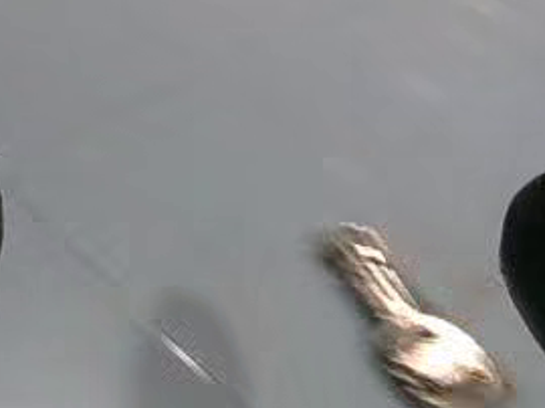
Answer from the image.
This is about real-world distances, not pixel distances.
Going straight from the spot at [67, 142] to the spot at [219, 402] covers 9cm.
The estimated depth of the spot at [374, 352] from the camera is 20cm.
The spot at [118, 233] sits 19cm from the camera.
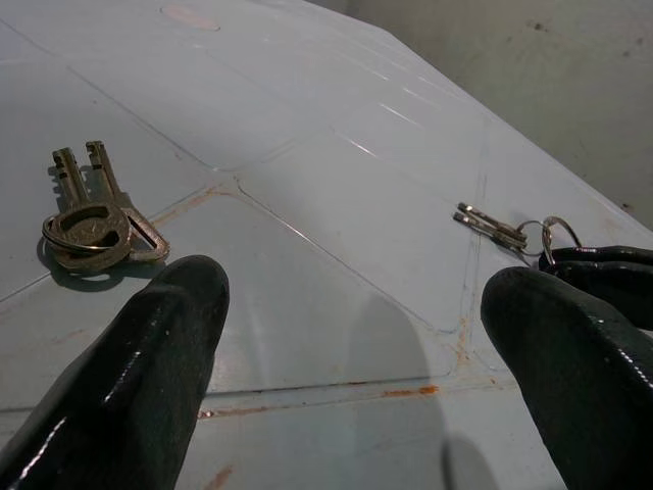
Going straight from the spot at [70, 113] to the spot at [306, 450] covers 16cm.
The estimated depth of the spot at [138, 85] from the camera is 21cm.
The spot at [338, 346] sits 12cm from the camera.
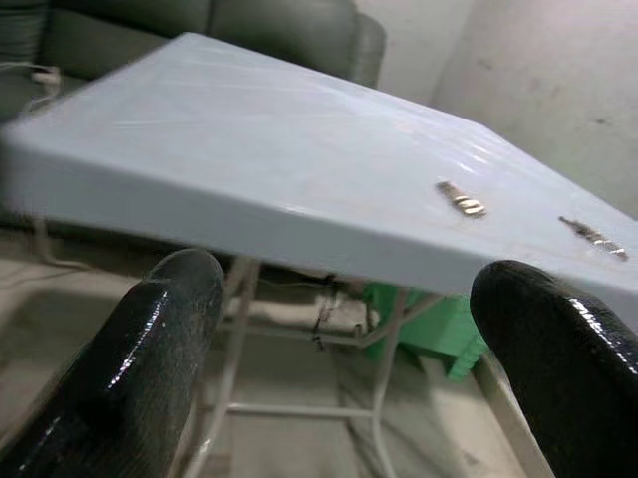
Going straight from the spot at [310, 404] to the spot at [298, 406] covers 10cm.
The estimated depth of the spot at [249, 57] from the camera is 72cm.
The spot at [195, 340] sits 8cm from the camera.
